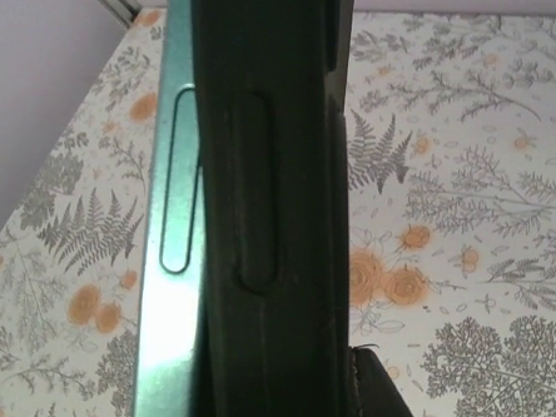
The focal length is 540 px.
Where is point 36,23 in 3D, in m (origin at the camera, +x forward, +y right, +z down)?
(0.712, -0.311, -0.241)

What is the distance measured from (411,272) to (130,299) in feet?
0.895

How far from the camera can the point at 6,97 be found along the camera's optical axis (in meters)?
0.707

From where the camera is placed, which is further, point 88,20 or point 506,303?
point 88,20

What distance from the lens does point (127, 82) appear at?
0.693 meters

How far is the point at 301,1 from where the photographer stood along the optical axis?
0.045 metres

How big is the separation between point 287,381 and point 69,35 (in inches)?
31.26

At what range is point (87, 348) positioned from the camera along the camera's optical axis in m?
0.525

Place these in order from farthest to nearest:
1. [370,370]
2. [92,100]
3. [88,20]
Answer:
[88,20] → [92,100] → [370,370]

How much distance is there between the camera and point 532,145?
388mm

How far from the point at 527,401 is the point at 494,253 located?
99 millimetres

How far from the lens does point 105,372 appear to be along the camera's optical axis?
1.643ft

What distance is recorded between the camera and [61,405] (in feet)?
1.669

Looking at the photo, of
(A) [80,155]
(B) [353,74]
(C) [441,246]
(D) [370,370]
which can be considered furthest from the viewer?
(A) [80,155]

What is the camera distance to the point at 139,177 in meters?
0.598

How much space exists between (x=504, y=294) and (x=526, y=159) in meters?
0.105

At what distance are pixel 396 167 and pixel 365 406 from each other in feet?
1.262

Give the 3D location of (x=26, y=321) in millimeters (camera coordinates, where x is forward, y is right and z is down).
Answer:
(584, -260, 117)

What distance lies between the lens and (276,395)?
0.050m

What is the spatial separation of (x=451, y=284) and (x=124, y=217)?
0.353 m

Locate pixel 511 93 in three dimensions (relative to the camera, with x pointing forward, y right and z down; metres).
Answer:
(0.416, 0.188, -0.093)

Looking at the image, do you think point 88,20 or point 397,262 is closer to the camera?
point 397,262

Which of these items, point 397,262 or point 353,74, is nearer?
point 397,262
